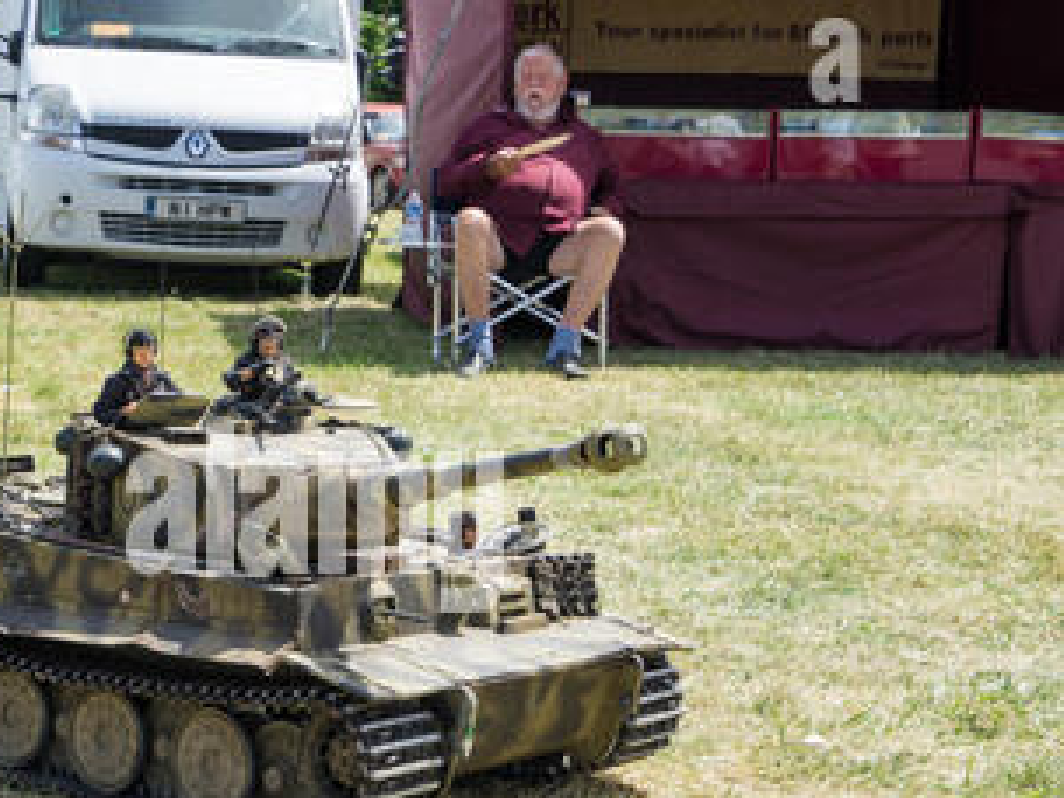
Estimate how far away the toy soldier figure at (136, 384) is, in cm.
618.8
